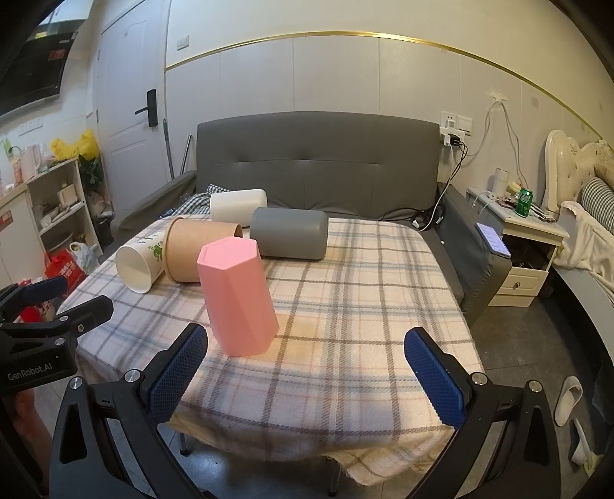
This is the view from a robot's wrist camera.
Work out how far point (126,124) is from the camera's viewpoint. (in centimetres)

109.4 cm

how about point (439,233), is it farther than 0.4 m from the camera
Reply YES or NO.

YES

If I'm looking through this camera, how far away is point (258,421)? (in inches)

5.8 in

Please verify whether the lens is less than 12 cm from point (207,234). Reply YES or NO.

NO

